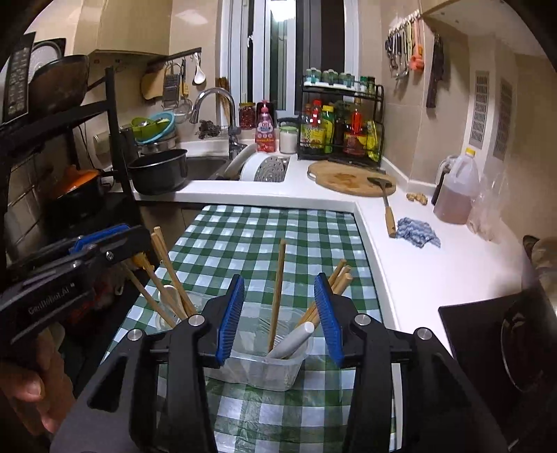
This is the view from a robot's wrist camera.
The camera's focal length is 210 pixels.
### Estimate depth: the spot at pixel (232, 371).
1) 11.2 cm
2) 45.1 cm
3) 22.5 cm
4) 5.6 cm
3

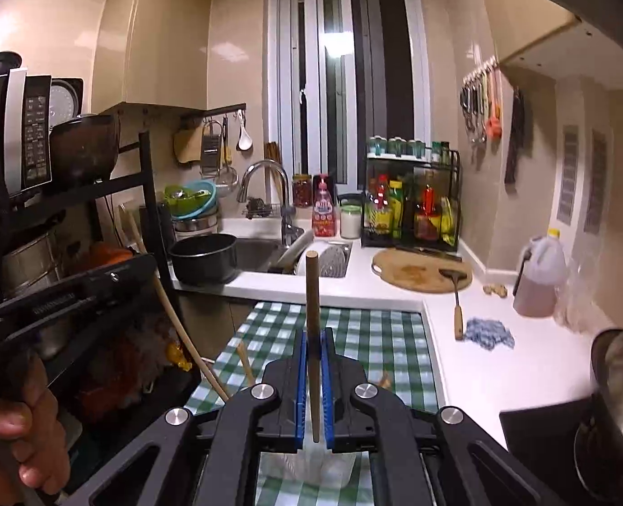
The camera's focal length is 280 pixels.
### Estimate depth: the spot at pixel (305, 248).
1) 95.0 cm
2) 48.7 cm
1

